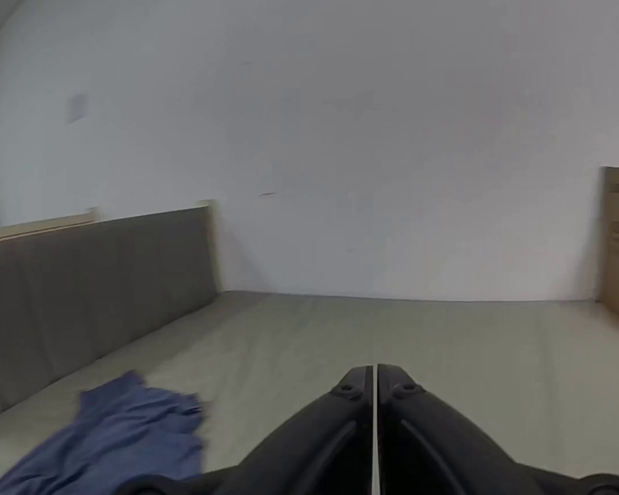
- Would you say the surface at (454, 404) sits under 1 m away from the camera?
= yes
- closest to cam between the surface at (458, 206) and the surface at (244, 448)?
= surface at (244, 448)
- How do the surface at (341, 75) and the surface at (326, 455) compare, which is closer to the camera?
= surface at (326, 455)
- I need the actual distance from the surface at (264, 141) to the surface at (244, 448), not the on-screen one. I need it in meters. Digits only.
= 1.045
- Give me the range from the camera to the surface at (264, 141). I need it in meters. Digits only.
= 1.217
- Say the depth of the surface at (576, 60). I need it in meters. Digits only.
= 0.750
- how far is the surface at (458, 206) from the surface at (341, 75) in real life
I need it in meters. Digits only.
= 0.632
